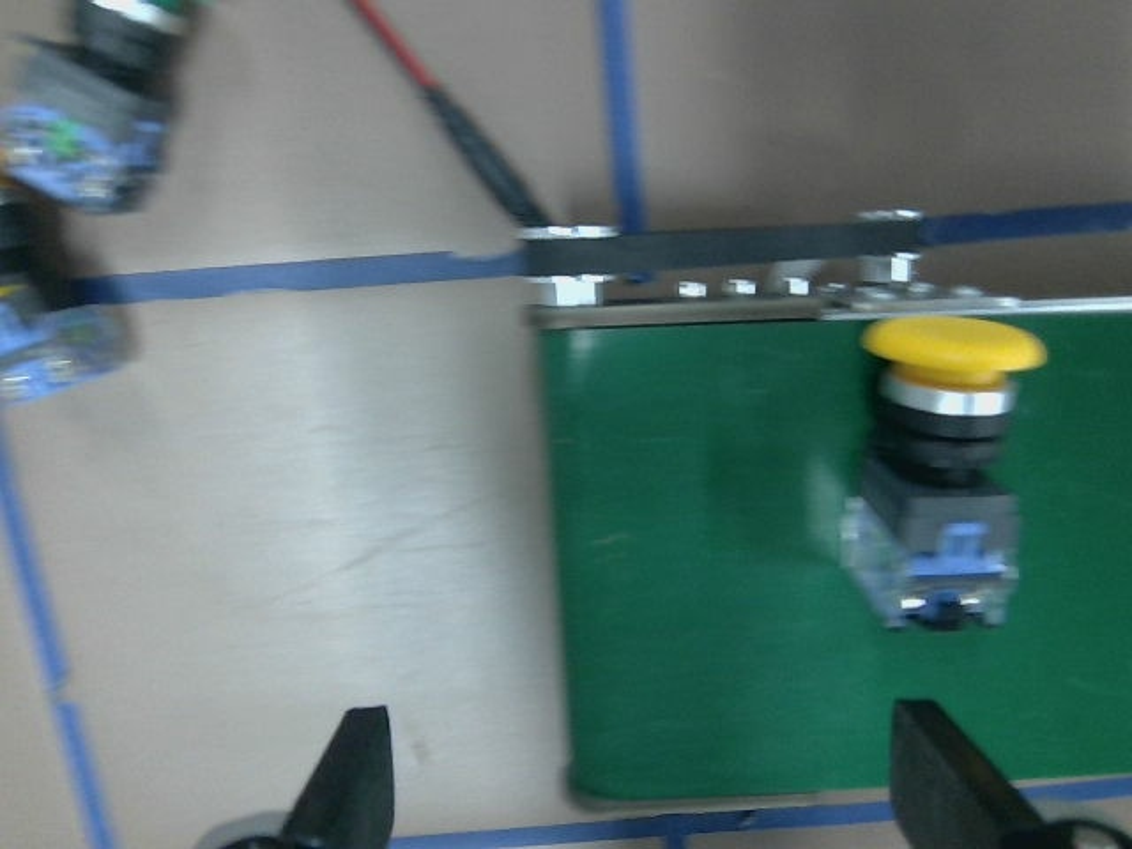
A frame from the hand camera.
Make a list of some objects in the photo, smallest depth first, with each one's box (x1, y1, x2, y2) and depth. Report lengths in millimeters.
- yellow push button switch: [861, 317, 1047, 393], 207 mm
- green conveyor belt: [538, 315, 1132, 799], 246 mm

